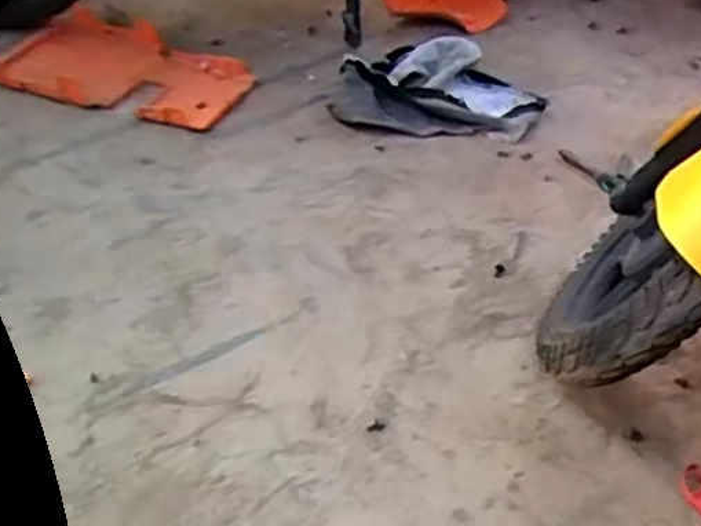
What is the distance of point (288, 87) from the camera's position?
1429 mm

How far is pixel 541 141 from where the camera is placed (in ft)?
4.535

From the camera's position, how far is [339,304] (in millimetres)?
1059

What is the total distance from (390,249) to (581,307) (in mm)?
302

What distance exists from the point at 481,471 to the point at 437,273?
315mm

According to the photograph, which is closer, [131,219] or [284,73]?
[131,219]

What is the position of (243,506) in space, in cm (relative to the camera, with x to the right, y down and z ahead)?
(-10.9, 24.7, 83.7)

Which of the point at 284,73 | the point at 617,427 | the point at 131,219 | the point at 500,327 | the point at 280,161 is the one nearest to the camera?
the point at 617,427

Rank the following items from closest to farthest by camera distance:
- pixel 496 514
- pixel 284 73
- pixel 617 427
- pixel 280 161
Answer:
pixel 496 514 → pixel 617 427 → pixel 280 161 → pixel 284 73

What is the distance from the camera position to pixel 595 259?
3.426ft

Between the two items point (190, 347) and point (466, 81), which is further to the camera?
point (466, 81)

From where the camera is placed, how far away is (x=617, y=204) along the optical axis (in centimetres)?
88.9

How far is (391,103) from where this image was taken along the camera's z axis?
1.379m

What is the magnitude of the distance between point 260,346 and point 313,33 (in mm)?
823

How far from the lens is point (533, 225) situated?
1215 mm

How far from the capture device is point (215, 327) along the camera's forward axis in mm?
1005

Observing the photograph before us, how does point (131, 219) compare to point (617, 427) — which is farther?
point (131, 219)

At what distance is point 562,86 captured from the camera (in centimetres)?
153.1

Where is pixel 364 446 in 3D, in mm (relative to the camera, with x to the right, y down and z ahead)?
(15, 202, 901)

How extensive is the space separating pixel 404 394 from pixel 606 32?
3.681 feet

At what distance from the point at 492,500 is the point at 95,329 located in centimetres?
50.8

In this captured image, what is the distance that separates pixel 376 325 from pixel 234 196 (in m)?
0.322

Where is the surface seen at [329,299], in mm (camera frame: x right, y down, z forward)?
(-27, 47, 1065)
